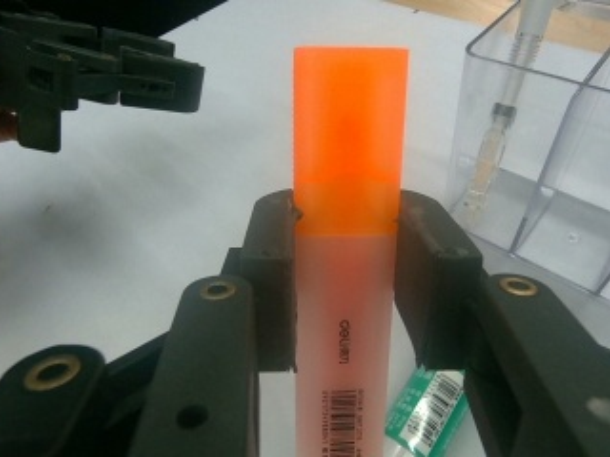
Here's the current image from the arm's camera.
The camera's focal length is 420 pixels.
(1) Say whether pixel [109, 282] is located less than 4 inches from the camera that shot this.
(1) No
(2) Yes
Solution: 1
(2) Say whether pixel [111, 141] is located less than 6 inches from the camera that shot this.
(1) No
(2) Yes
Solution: 1
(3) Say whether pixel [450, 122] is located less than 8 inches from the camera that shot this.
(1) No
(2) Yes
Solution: 1
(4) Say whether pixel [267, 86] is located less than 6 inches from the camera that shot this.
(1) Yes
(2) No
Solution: 2
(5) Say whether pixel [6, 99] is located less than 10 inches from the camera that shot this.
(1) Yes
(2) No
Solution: 1
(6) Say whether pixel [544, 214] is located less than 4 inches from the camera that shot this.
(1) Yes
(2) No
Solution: 2
